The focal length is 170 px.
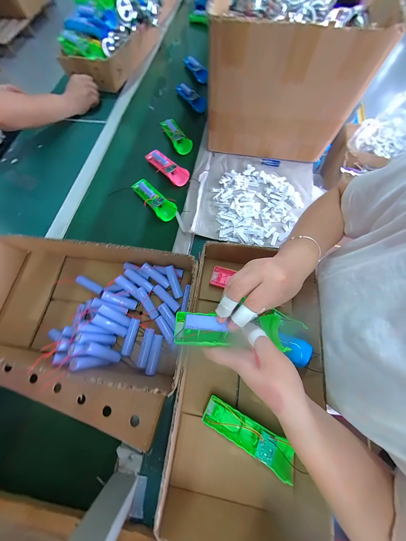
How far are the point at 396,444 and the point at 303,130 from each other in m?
0.60

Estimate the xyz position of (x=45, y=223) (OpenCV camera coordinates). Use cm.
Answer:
(-52.2, -15.7, 57.9)

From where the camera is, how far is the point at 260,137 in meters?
0.49

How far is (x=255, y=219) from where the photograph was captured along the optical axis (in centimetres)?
46.1

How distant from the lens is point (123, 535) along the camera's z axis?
260 millimetres

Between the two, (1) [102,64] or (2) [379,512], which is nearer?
(2) [379,512]

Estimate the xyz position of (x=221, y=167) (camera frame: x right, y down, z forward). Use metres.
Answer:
(0.055, -0.308, 0.520)

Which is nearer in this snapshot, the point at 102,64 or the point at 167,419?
the point at 167,419

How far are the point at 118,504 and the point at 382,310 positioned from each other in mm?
440

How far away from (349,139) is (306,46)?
2.430 ft

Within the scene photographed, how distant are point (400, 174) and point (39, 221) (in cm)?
84.8

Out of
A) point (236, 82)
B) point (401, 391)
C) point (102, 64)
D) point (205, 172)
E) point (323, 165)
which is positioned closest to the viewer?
point (401, 391)

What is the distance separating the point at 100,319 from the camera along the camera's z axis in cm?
32.0

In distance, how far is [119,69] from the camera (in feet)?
1.97

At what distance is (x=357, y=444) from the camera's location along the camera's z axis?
0.21 metres

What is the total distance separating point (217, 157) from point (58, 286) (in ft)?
1.80

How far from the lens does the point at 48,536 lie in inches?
9.95

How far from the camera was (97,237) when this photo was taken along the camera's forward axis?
51.9cm

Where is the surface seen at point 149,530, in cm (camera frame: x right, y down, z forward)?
(-8.4, 40.4, 27.2)

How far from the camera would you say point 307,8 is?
0.35 metres

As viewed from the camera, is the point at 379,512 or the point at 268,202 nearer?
the point at 379,512

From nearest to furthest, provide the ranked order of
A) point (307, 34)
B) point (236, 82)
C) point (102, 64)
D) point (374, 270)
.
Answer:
1. point (374, 270)
2. point (307, 34)
3. point (236, 82)
4. point (102, 64)

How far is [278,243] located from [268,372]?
0.33 m
